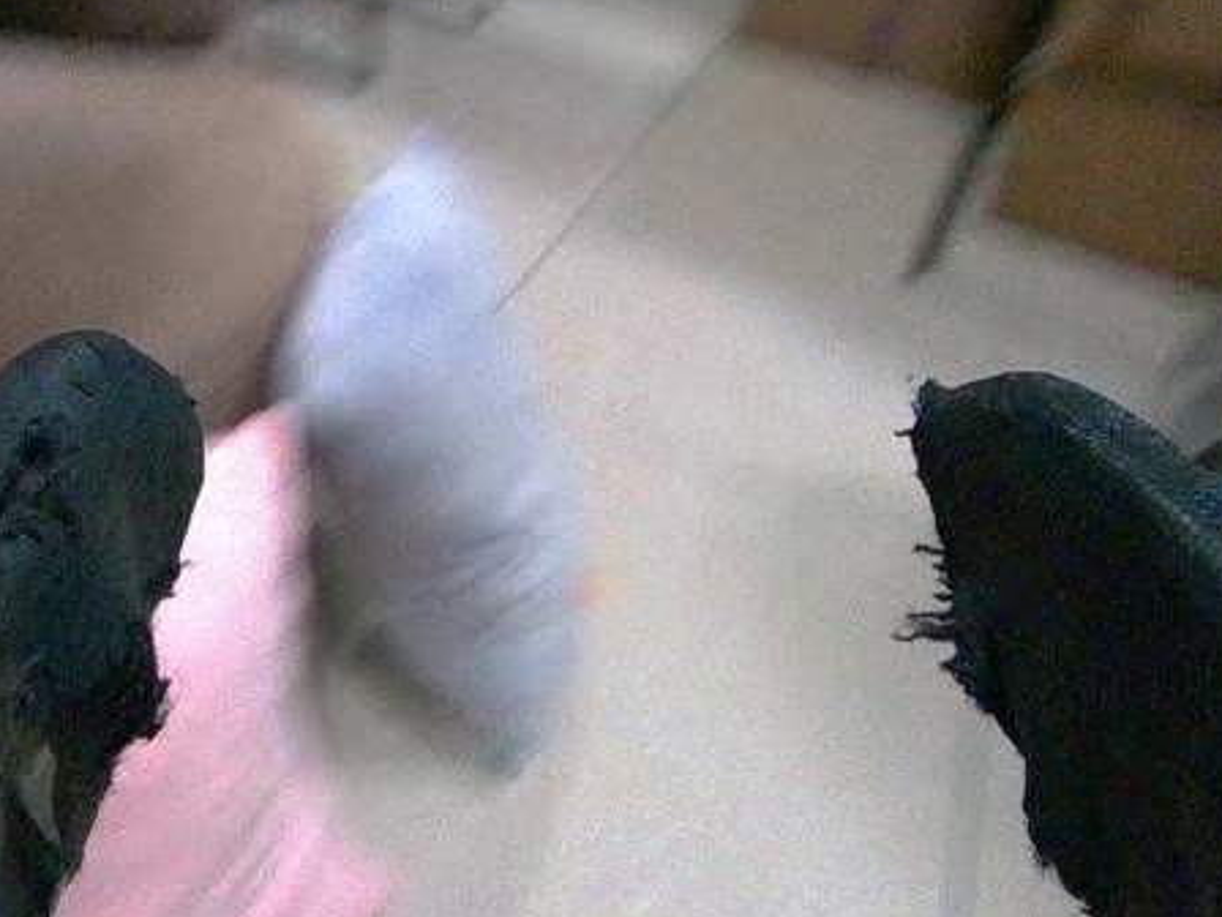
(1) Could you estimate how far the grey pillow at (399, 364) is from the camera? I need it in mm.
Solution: 615 mm
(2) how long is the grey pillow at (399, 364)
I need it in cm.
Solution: 39.7 cm
